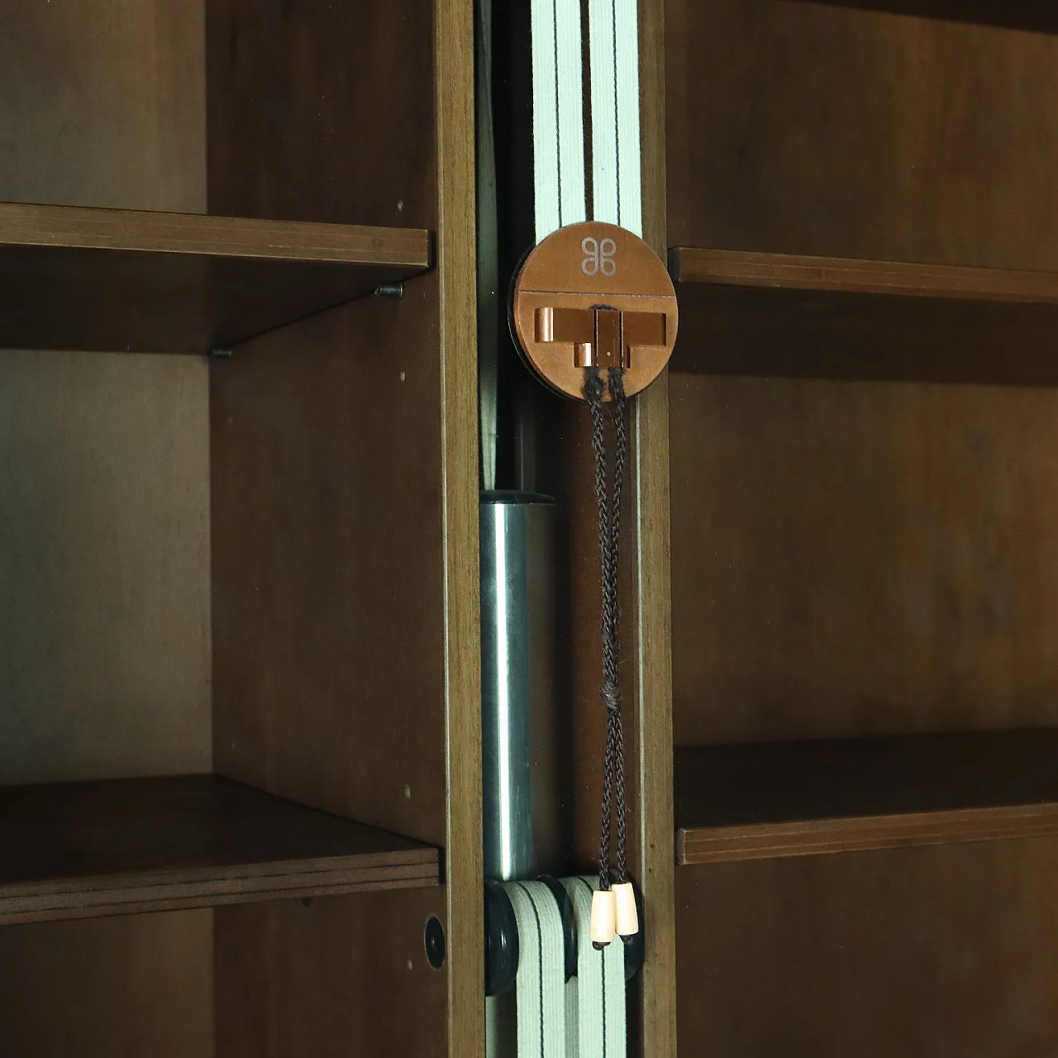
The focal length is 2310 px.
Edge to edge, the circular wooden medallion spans 0.082 m.
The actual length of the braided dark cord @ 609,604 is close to 0.249 m.
